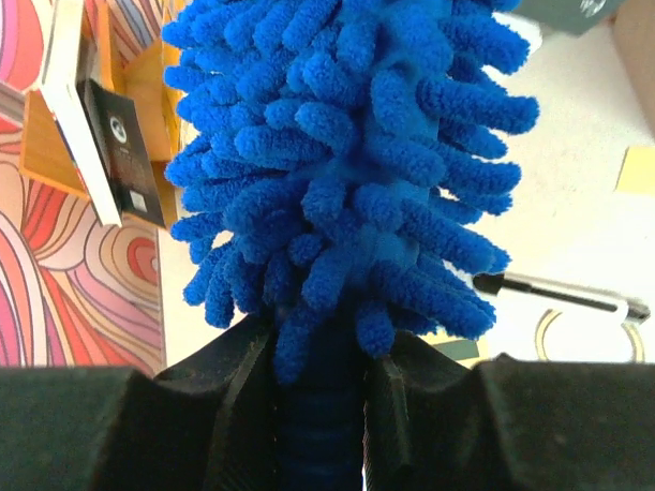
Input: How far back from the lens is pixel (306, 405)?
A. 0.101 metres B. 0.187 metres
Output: A
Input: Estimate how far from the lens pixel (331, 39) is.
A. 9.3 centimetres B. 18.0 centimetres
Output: A
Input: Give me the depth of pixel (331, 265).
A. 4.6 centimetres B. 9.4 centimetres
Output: B
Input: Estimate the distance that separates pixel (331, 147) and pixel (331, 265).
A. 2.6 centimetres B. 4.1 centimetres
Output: A
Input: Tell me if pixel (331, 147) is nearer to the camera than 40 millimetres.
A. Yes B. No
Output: B
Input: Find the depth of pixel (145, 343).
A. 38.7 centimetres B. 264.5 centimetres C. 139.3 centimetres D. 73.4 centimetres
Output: D
